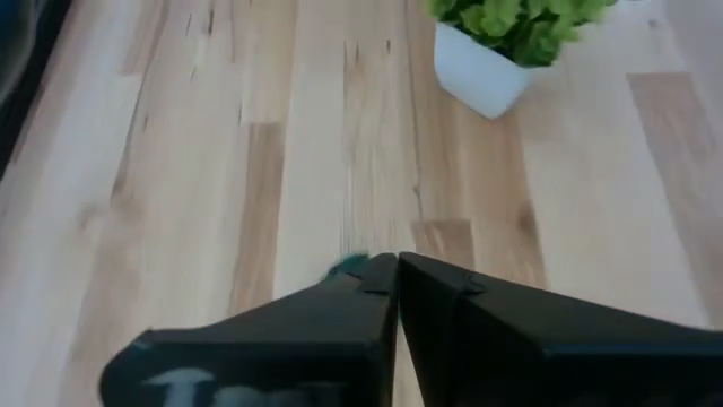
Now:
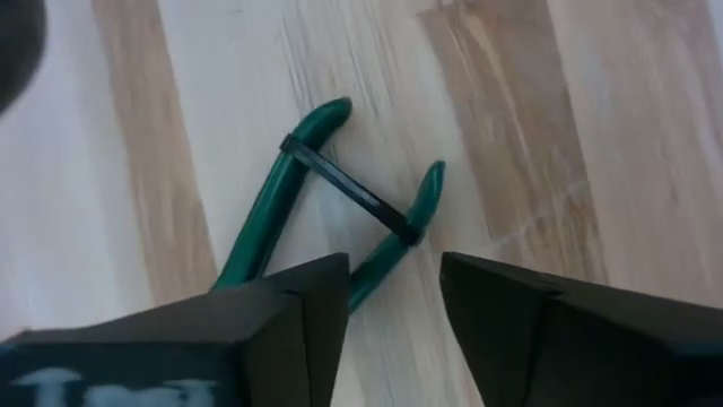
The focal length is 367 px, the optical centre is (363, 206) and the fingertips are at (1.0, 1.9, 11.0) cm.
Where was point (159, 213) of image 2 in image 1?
[245, 292]
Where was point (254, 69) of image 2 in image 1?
[322, 228]
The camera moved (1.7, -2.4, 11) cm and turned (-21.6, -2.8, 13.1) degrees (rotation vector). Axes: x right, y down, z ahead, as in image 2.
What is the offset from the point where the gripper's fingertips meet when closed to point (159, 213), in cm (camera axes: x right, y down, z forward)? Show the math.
Match in image 1: (245, 292)
Lens distortion: small
With the camera's turn undone = (245, 292) rotated by (21.6, 2.8, -13.1) degrees = (274, 174)
Parallax in x = 274 - 159 = 115 px
Pixels from centre = 274 - 363 = -89 px
Depth = (focal length × move right - pixels from centre × move ahead) / parallax = (367 × 1.7 - (-89) × 11) / 115 = (623.9 - (-979)) / 115 = 1602.9 / 115 = 13.9 cm
Right of the camera = (x - centre x) × depth / focal length = (159 - 363) × 13.9 / 367 = -7.7 cm
Down from the camera = (y - centre y) × depth / focal length = (213 - 206) × 13.9 / 367 = 0.3 cm
From the fingertips = (right, down, depth) - fingertips = (-7.7, 0.3, 13.9) - (1.0, 1.9, 11.0) = (-8.7, -1.6, 2.9) cm
Is that point where the fingertips would close? no
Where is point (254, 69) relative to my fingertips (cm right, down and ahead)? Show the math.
Match in image 1: (322, 228)
Lens distortion: small
With the camera's turn undone = (322, 228) rotated by (21.6, 2.8, -13.1) degrees = (329, 94)
Parallax in x = 329 - 254 = 75 px
Pixels from centre = 329 - 363 = -34 px
Depth = (focal length × move right - pixels from centre × move ahead) / parallax = (367 × 1.7 - (-34) × 11) / 75 = (623.9 - (-374)) / 75 = 997.9 / 75 = 13.3 cm
Right of the camera = (x - centre x) × depth / focal length = (254 - 363) × 13.3 / 367 = -4.0 cm
Down from the camera = (y - centre y) × depth / focal length = (69 - 206) × 13.3 / 367 = -5.0 cm
From the fingertips = (right, down, depth) - fingertips = (-4.0, -5.0, 13.3) - (1.0, 1.9, 11.0) = (-5.0, -6.9, 2.3) cm
Is that point where the fingertips would close? no
